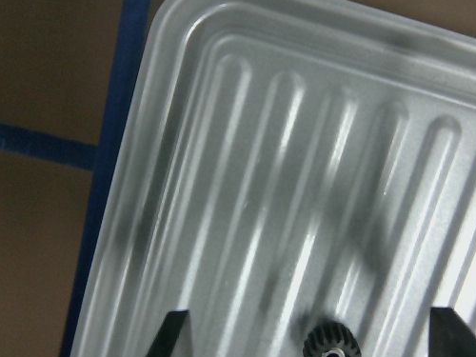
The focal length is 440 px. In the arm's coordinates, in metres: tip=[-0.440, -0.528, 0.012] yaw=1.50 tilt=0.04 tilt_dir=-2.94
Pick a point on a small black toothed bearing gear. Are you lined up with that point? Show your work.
Small black toothed bearing gear: at (331, 350)
Going straight down, the gripper lands at: (305, 310)
Error right in the image ~ 0.009 m
Error up in the image ~ -0.012 m
Image right, in the arm's axes = (cos(yaw), sin(yaw)) = (cos(1.50), sin(1.50)) = (0.071, 0.997)
Image up, in the arm's axes = (-sin(yaw), cos(yaw)) = (-0.997, 0.071)
Move = error right * image right + error up * image up = 0.009 * (0.071, 0.997) + (-0.012) * (-0.997, 0.071) = (0.013, 0.008) m
Target = tip + move = (-0.440, -0.528) + (0.013, 0.008) = (-0.427, -0.520) m
Distance to move = sqrt(0.013**2 + 0.008**2) = 0.015 m
Lined up (within 0.02 m)? 0.015 < 0.02, so yes
